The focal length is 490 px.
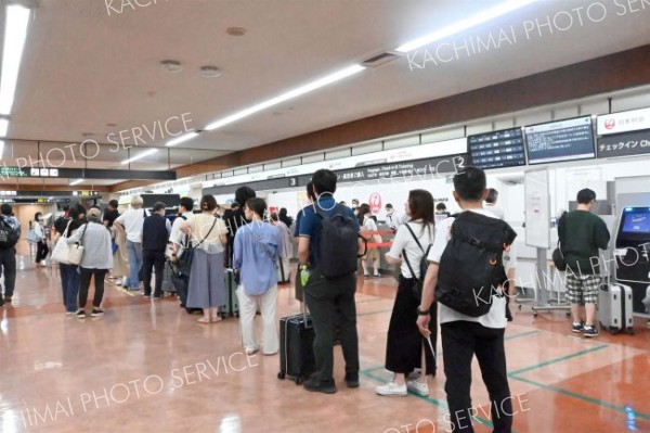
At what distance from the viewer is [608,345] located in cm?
451

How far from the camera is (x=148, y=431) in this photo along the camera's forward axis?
9.36ft

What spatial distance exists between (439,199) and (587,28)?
4860mm

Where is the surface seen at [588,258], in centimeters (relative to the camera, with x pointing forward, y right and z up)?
(483, 262, -42)

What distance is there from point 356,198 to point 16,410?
28.6 ft

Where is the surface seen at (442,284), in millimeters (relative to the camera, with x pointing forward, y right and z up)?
(2180, 528, -306)

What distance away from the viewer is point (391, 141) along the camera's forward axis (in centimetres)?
910

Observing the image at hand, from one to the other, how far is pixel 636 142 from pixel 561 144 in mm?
899

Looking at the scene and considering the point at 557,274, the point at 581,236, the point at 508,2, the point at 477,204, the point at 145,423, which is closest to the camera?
the point at 477,204

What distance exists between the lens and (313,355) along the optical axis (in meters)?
3.65

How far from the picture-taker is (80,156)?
11.9 meters

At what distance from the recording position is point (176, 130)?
9164 mm

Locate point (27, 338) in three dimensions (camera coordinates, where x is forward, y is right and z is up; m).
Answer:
(5.02, -3.08, -1.26)

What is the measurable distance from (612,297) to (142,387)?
14.9 ft

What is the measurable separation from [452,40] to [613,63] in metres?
2.10

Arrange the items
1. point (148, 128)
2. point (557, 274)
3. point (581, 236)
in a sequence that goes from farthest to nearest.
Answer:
point (148, 128)
point (557, 274)
point (581, 236)

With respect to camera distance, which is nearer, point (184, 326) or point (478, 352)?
point (478, 352)

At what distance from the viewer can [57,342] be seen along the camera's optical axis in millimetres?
4840

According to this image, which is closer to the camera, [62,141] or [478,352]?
[478,352]

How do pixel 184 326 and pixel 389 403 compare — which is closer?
pixel 389 403

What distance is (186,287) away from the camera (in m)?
6.13

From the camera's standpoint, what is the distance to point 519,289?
7238 mm

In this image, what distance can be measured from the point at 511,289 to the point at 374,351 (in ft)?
6.62
